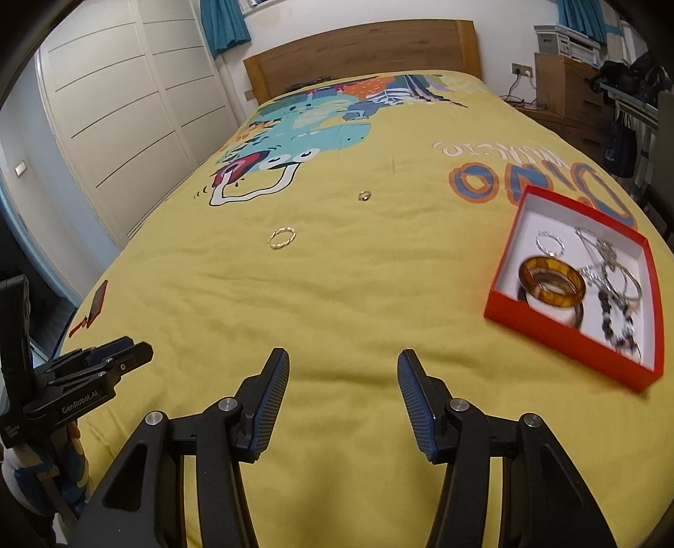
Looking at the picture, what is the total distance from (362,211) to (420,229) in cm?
8.6

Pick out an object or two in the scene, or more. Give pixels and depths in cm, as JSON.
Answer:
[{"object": "yellow dinosaur-print bedspread", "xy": [337, 295], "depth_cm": 25.7}]

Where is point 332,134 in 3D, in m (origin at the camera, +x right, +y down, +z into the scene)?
(-0.030, -0.428, 0.635)

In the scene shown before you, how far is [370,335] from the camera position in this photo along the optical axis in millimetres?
219

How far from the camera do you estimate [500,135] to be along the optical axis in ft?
1.495

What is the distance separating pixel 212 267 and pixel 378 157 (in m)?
0.349

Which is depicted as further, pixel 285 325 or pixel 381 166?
pixel 381 166

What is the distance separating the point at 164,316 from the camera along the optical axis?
1.029 ft

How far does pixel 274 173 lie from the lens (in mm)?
510

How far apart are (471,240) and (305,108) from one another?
3.942 feet

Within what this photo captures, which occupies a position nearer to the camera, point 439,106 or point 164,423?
point 164,423

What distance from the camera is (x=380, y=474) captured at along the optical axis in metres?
0.142

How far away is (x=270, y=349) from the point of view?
9.21 inches

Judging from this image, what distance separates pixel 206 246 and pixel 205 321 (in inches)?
6.66

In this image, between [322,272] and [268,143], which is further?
[268,143]

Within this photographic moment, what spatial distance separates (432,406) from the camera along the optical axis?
0.076m

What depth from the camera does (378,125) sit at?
613 mm

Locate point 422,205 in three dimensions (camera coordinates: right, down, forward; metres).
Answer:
(0.103, -0.108, 0.316)
